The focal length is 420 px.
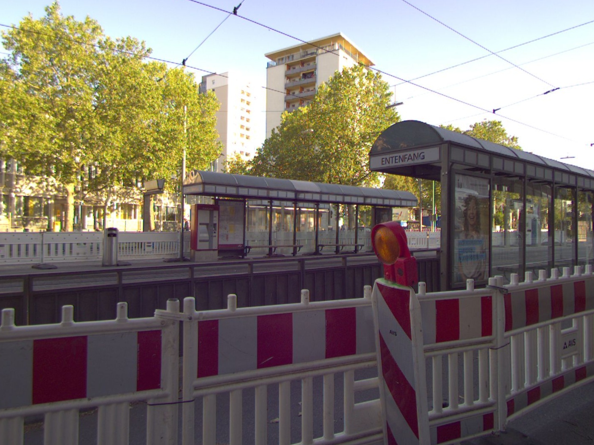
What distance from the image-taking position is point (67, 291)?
27.7 feet

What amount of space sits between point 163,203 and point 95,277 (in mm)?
44969

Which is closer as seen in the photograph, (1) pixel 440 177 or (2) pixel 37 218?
(1) pixel 440 177

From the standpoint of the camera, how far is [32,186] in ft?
123

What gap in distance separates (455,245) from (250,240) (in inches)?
428

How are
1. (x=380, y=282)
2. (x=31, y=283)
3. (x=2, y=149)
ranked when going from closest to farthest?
1. (x=380, y=282)
2. (x=31, y=283)
3. (x=2, y=149)

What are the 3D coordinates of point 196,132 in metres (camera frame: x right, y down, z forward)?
(-9.44, -8.08, 38.29)

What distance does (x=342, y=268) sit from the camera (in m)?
13.5

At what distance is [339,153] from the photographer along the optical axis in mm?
43337

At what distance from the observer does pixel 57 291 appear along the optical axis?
8421mm

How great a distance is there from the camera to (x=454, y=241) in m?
7.04

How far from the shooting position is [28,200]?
37.7 metres

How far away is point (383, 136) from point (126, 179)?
3749 centimetres

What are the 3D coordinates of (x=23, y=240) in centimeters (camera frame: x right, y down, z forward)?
(-801, 50, 1167)

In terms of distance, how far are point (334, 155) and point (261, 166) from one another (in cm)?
1603

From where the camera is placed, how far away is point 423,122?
7285 mm

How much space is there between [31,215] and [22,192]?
7.65 feet

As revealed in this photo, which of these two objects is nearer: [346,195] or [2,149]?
[346,195]

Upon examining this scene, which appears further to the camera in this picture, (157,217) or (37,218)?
(157,217)

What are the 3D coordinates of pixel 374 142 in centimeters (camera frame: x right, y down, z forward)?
(144, -143, 785)

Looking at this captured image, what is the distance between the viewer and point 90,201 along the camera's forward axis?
39.4 metres

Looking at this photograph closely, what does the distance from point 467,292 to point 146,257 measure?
1257cm

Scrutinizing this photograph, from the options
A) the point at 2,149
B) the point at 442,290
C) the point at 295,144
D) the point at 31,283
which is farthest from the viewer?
the point at 295,144
